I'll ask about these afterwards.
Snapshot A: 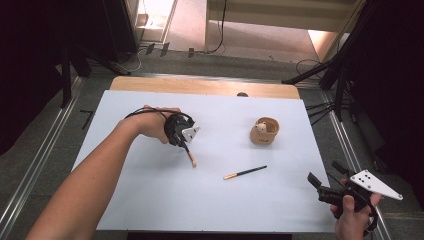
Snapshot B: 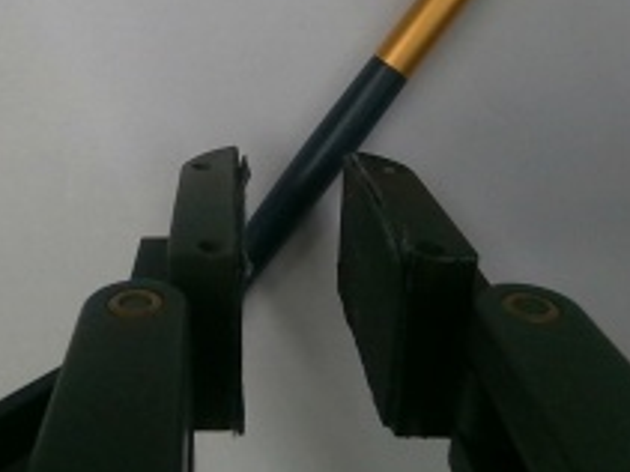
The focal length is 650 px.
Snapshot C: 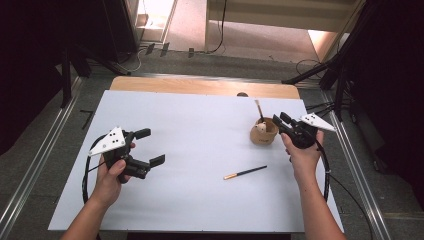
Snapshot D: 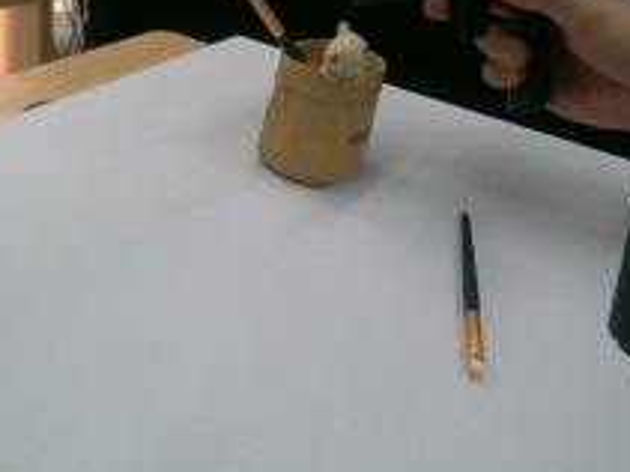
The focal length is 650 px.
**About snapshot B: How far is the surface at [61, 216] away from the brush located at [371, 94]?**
2.7 inches.

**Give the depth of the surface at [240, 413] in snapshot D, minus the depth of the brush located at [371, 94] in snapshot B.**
6.0 inches.

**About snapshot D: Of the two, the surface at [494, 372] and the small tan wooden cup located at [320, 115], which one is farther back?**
The small tan wooden cup located at [320, 115].

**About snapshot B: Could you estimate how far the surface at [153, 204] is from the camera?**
5.0 inches.

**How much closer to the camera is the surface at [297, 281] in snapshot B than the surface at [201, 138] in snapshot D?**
13.3 inches.

